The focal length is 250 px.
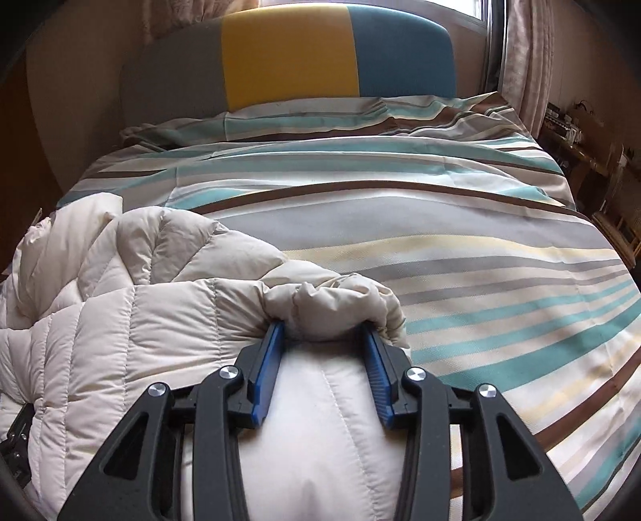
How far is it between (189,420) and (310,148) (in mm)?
391

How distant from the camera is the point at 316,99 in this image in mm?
556

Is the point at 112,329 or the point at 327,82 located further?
the point at 327,82

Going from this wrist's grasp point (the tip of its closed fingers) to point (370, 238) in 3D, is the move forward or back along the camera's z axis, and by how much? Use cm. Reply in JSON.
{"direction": "forward", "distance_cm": 2.4}

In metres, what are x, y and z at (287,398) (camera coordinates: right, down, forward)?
(-0.013, 0.052, 0.089)

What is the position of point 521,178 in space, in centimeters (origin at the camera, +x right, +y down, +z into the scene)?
(39.7, -17.8, 34.6)

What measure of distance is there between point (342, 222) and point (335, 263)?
3.5 cm

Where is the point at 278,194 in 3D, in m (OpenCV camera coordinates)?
(-0.034, -0.059, 0.190)

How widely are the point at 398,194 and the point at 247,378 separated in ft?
0.531

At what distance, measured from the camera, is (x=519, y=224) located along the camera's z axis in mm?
169

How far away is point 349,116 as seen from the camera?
570 mm

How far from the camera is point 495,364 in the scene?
0.100 m

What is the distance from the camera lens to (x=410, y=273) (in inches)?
5.34

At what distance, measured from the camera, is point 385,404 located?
71mm

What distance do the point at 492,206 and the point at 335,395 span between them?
204 millimetres

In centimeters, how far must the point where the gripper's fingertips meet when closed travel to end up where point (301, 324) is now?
2.3

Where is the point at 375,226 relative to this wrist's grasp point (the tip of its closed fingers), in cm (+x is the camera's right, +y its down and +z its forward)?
(3.5, -6.4, 2.9)

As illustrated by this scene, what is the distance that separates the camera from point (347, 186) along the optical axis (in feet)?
0.614

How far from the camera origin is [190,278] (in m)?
0.117

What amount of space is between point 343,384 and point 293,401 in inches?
0.86

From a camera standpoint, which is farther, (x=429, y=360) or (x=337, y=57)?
(x=337, y=57)

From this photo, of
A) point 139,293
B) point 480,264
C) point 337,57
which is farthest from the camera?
point 337,57

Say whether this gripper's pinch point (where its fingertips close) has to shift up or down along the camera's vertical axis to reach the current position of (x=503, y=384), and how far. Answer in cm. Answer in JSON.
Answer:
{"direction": "down", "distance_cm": 2.4}

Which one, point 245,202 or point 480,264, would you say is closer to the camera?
point 480,264

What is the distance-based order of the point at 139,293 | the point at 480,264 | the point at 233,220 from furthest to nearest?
1. the point at 233,220
2. the point at 480,264
3. the point at 139,293

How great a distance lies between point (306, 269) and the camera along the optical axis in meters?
0.124

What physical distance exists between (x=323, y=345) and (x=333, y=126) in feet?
1.956
